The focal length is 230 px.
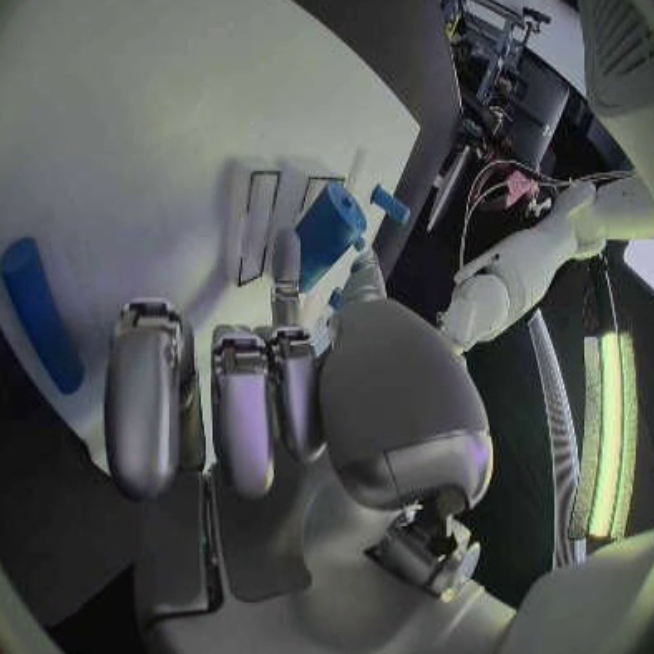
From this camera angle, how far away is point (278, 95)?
8.2cm

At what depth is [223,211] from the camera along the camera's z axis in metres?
0.10

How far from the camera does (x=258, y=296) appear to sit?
16.4 cm

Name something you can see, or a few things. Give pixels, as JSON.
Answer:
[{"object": "long blue peg", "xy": [40, 314]}, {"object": "blue cylinder", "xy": [329, 231]}]

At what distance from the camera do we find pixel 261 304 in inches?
6.86

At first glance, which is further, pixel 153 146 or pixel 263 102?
pixel 263 102

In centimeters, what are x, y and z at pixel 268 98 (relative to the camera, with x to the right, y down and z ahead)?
(-2.8, -8.4, 8.0)

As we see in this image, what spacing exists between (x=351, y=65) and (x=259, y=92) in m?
0.07

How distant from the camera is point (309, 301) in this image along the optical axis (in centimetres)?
25.0

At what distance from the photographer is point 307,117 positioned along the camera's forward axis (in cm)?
10.4

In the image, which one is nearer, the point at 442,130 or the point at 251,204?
the point at 251,204

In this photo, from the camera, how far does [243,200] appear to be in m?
0.10

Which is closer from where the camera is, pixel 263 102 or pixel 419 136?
pixel 263 102

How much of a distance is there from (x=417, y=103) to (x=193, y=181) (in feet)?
0.88

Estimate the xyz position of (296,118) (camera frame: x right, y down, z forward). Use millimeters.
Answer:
(-17, -90, 99)

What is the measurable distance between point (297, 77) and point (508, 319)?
1.313 ft

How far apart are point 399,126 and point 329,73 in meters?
0.14

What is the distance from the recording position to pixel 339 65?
0.314 ft
